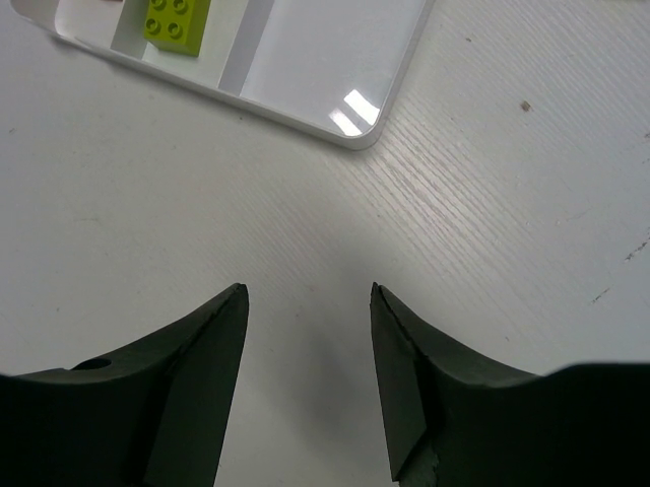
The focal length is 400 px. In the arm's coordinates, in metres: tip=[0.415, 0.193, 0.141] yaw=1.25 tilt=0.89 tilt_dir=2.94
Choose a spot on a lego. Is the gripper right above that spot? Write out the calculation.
Lego: at (175, 25)
Spot straight below the gripper: (342, 273)
Error right in the image ≈ -0.109 m
Error up in the image ≈ 0.164 m
Image right, in the arm's axes = (cos(yaw), sin(yaw)) = (cos(1.25), sin(1.25)) = (0.315, 0.949)
Image up, in the arm's axes = (-sin(yaw), cos(yaw)) = (-0.949, 0.315)
Move = error right × image right + error up × image up = -0.109 × (0.315, 0.949) + 0.164 × (-0.949, 0.315) = (-0.190, -0.052) m
New position = tip + move = (0.415, 0.193) + (-0.190, -0.052) = (0.225, 0.141) m
Distance to move = √((-0.190)² + (-0.052)²) = 0.197 m
Lined up (within 0.02 m)? 0.197 ≥ 0.02, so no
